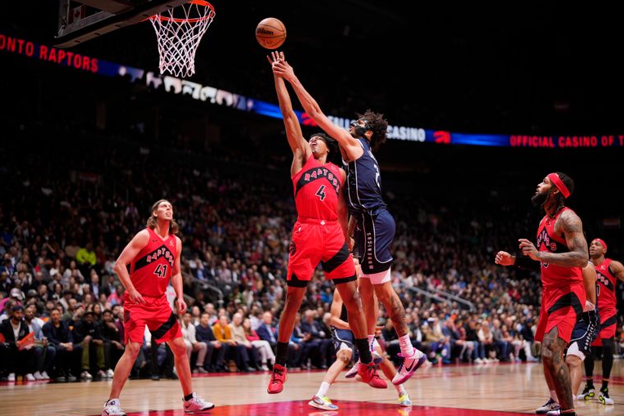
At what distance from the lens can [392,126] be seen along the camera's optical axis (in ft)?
97.8

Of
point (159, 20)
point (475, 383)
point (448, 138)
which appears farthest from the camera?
point (448, 138)

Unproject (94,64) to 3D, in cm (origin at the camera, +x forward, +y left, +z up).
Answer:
(1950, 640, 423)

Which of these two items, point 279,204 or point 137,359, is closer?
point 137,359

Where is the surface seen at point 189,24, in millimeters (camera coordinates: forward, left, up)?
(9099, 1677, 2512)

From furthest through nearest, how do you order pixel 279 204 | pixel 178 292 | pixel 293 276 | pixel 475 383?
1. pixel 279 204
2. pixel 475 383
3. pixel 178 292
4. pixel 293 276

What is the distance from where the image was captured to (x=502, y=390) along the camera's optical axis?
9357 millimetres

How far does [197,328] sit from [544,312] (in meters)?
8.41

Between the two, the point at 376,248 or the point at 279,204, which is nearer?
the point at 376,248

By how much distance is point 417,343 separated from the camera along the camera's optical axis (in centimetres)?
1654

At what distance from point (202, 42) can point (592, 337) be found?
72.4 feet

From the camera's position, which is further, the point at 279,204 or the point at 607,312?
the point at 279,204

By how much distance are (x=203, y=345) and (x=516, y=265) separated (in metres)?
8.22

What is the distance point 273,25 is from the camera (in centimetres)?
583

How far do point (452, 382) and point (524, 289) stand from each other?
15.5 meters

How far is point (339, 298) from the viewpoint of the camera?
24.7ft

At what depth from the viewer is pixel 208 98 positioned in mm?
22513

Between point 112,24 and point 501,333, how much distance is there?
52.2 feet

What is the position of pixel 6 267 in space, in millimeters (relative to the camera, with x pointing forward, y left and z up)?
(13196, 6064, -1185)

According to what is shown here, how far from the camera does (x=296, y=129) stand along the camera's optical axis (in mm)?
5695

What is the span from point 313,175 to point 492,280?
2135 centimetres

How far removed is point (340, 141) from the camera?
5865 millimetres

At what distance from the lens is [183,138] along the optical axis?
79.6 ft
